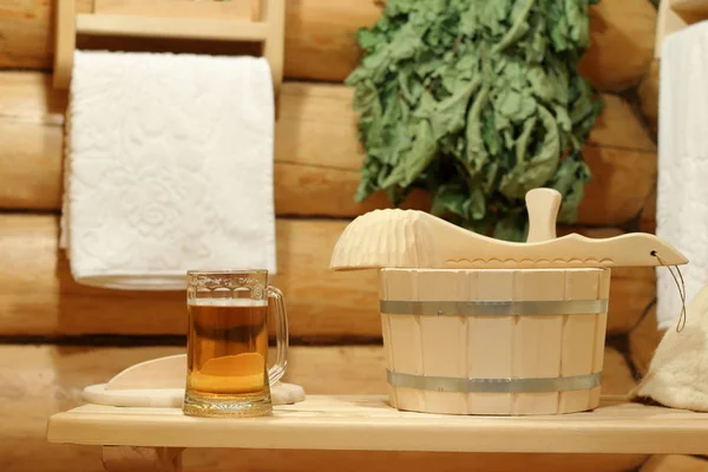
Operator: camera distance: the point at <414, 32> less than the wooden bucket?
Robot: No
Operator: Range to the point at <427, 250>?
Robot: About 1.68 m
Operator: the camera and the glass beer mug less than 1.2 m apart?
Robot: No
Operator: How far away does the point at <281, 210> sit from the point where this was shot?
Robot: About 2.06 m
